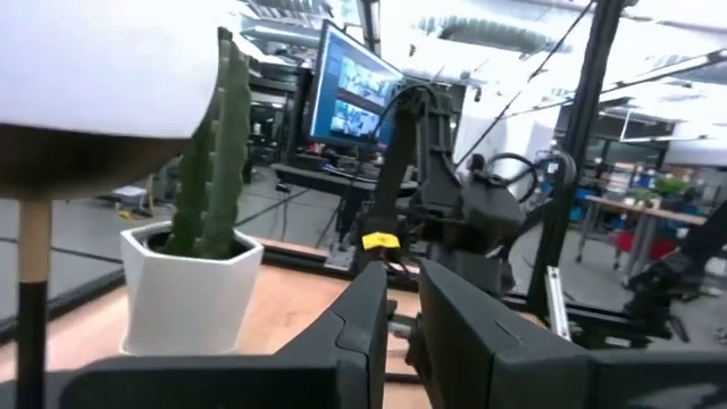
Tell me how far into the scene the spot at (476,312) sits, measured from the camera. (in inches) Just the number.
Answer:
2.8
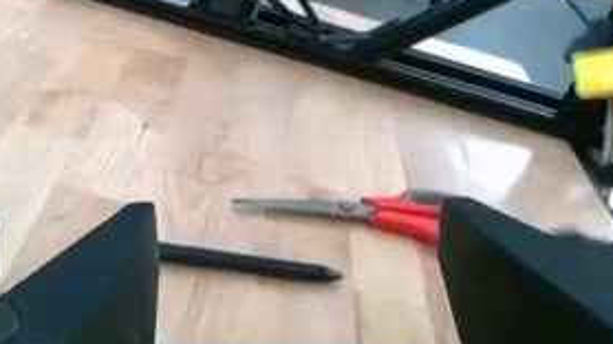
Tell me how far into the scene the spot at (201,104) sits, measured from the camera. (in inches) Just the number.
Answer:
22.0
